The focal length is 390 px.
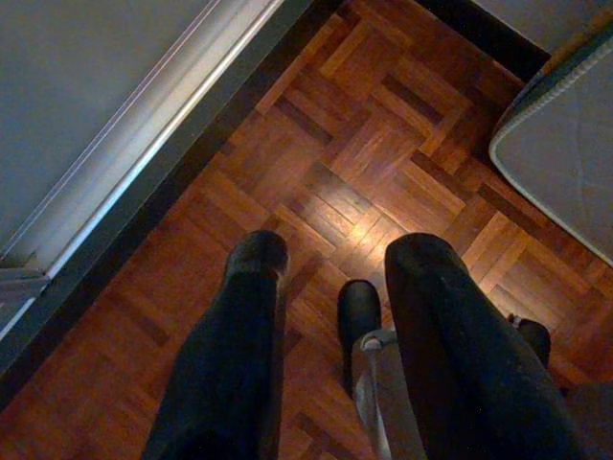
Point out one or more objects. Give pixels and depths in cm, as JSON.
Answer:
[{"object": "parquet floor", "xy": [383, 144], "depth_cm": 65.3}]

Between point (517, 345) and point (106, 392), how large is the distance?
69.8 cm

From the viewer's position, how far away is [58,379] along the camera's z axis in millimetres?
619

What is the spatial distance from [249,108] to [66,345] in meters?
0.482

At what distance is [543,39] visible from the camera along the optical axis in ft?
1.855

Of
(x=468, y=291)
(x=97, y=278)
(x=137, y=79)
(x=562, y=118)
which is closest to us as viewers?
(x=468, y=291)

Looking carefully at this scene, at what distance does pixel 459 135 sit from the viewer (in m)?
0.650

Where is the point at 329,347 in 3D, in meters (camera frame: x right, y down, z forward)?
(0.033, 0.187, 0.628)

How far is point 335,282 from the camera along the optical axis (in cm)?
63.7

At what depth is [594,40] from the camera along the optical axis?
0.349 m

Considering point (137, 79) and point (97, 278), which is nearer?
point (137, 79)

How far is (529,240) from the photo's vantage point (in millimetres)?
638

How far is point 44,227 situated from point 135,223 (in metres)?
0.112

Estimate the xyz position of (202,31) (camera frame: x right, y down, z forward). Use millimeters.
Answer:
(-142, -266, 516)

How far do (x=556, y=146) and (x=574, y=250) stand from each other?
25.9 centimetres

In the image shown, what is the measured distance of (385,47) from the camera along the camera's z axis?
0.665 m

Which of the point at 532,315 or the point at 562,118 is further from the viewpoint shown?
the point at 532,315

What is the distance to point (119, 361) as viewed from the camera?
0.621 metres
